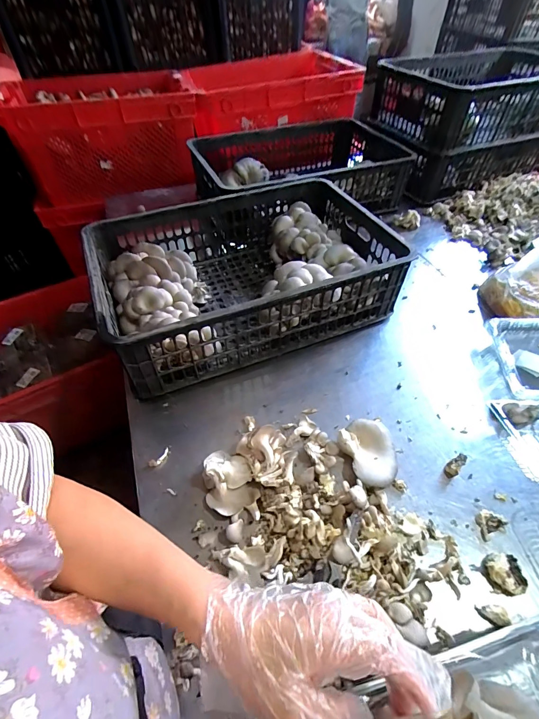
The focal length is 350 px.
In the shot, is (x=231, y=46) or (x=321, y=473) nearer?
(x=321, y=473)

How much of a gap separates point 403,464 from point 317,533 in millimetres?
188

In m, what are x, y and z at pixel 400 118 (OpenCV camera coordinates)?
(0.380, -0.697, 1.006)

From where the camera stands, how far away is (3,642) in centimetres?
16.9

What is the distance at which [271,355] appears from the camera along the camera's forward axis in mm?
714

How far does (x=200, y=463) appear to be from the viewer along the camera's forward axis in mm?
566

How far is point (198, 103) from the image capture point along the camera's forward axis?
1184 mm

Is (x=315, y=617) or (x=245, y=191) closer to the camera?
(x=315, y=617)

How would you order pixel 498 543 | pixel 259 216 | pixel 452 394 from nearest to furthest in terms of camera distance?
pixel 498 543, pixel 452 394, pixel 259 216

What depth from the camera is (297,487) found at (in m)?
0.524

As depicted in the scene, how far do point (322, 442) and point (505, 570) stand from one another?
0.280 m

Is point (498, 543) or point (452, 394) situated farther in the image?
point (452, 394)

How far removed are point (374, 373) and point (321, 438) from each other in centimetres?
19.9

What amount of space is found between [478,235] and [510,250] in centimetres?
10.6

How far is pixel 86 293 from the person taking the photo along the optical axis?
3.851 feet

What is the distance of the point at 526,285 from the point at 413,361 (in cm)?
30.4

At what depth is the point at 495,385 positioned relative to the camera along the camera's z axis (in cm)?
66.9

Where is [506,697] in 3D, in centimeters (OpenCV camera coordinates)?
(18.3, 26.1, 26.8)

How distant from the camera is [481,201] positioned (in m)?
1.021

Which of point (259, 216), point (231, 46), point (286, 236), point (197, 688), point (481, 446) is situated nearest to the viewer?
point (197, 688)

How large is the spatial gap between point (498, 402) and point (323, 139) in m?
1.010

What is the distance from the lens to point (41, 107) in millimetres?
1210

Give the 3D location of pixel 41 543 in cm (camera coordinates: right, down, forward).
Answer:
(-15.0, 12.2, 23.0)
